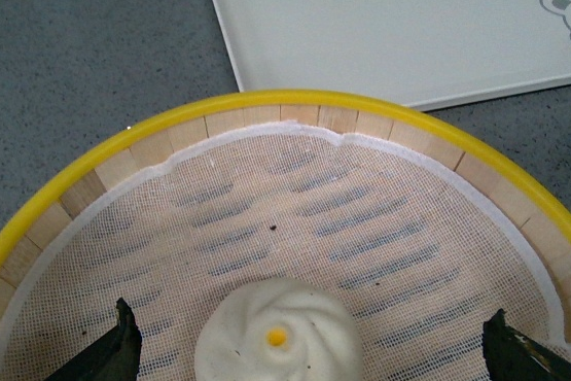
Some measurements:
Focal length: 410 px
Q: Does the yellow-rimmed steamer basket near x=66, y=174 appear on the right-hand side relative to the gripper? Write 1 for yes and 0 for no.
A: 0
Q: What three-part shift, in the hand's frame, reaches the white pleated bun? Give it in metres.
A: Relative to the gripper's fingertips, the white pleated bun is positioned 0.006 metres to the left, 0.022 metres down and 0.011 metres forward.
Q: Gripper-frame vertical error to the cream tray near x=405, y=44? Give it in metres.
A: In the gripper's frame, the vertical correction needed to align with the cream tray near x=405, y=44 is 0.048 metres up.
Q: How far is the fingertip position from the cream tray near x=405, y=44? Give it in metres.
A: Measured from the fingertips, the cream tray is 0.283 metres away.
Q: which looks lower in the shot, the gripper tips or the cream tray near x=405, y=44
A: In the shot, the gripper tips appear lower than the cream tray near x=405, y=44.
